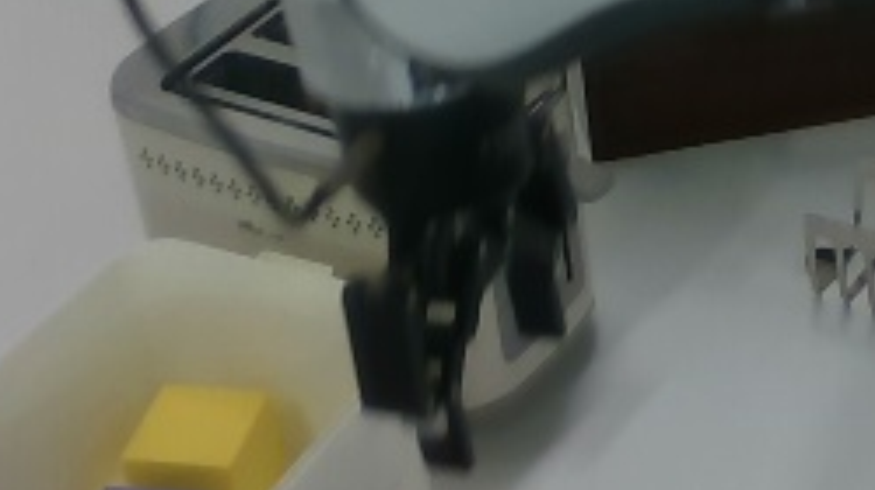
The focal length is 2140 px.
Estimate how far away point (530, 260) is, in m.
0.907
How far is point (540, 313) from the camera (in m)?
0.920
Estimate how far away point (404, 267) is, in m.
0.811
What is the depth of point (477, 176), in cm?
80.0
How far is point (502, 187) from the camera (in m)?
0.809
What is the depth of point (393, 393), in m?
0.820
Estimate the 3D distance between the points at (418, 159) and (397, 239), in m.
0.040
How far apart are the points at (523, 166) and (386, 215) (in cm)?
5.5
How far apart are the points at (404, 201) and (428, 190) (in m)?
0.011
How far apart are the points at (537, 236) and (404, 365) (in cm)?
10.1
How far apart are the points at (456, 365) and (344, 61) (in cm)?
14.0
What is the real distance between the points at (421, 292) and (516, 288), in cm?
8.9
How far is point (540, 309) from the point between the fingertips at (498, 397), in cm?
4.5
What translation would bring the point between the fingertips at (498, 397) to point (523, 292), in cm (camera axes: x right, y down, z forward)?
0.9, -4.2, 2.3
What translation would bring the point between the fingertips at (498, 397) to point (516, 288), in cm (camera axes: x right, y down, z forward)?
0.6, -4.3, 2.3
